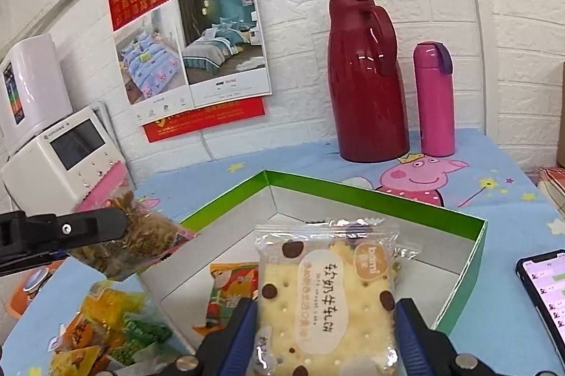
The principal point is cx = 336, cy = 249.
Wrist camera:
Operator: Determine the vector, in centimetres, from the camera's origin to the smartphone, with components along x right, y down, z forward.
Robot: (20.5, 6.2, 19.0)
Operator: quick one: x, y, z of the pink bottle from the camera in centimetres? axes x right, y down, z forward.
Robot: (16.9, -25.7, 38.8)
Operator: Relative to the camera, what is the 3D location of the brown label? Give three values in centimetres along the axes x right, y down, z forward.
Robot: (2.0, 1.5, 12.3)
